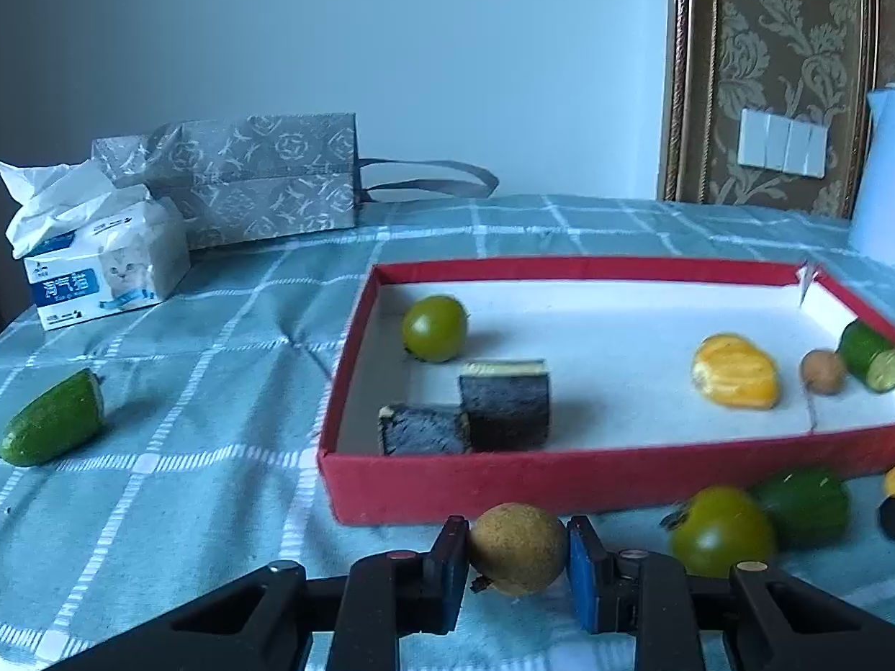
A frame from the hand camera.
Input: Which direction of camera yaw, left or right, would bring the grey bag at column 261, row 176 closer to the middle of the image?
Output: left
Input: Hit the red-walled tray at column 616, row 328 from its right side, as seen in the image: would it move toward the picture's middle?
Output: yes
Input: To centre the red-walled tray at column 616, row 328 by extending the frame, which side should I extend, left or right?
Output: right
Input: Is a right pan the correct fix for the grey bag at column 261, row 176 being off-centre?
Output: no
